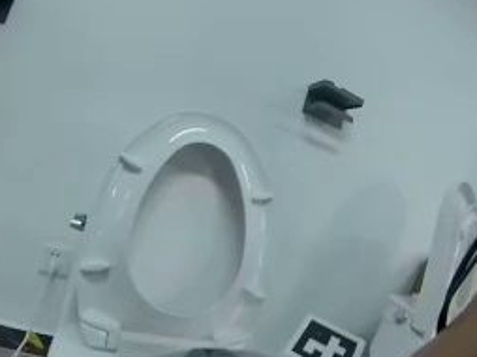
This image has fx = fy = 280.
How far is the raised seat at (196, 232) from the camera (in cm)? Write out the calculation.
Actual span ~ 32.1 cm
Edges: (85, 232), (265, 232)
Span in the image = 265 - 85 = 180 px
Distance from the camera = focal length * actual span / span in the image = 280 * 32.1 / 180 = 49.9 cm
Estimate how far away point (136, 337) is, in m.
0.453
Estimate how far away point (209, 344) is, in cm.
49.7
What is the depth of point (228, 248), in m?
0.542
